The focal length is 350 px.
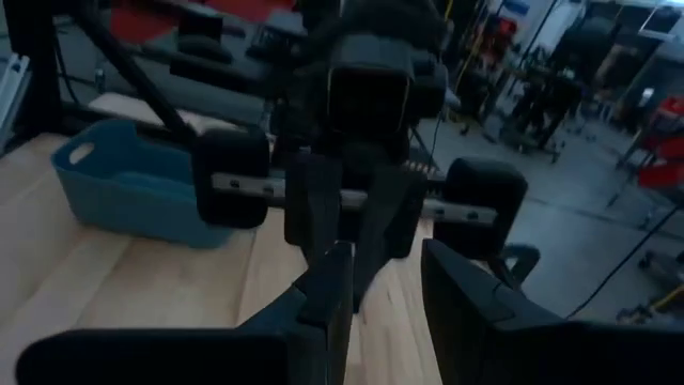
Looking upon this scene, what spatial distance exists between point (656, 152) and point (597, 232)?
1357mm

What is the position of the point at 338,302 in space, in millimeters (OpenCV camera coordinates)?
(-1, 23, 73)

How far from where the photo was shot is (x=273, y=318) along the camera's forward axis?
0.06 metres

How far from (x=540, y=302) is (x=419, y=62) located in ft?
7.18

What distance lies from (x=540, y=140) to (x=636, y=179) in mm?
1056

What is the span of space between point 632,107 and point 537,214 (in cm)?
263.4

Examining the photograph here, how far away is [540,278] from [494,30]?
355.9 centimetres

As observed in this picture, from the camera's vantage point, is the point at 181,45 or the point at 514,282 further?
the point at 181,45

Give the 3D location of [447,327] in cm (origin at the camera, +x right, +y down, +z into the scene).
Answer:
(2.3, 3.0, 7.9)

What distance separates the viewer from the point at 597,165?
452.8 centimetres

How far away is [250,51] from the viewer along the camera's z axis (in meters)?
0.93

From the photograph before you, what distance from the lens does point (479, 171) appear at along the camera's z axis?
193 mm

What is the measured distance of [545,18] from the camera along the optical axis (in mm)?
4331

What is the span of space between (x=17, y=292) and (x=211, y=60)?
643 millimetres

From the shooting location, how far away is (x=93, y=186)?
0.36 meters

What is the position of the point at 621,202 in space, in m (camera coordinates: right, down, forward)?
(3.037, 0.098, 3.782)

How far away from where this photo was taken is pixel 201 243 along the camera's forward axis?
0.41m

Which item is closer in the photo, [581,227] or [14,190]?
[14,190]

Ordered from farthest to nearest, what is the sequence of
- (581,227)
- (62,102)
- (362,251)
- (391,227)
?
(581,227)
(62,102)
(391,227)
(362,251)

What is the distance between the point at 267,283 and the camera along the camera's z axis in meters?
0.41

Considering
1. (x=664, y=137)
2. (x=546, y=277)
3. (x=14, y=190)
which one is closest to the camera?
(x=14, y=190)

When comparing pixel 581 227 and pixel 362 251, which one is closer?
pixel 362 251

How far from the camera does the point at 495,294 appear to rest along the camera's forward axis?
0.225 ft
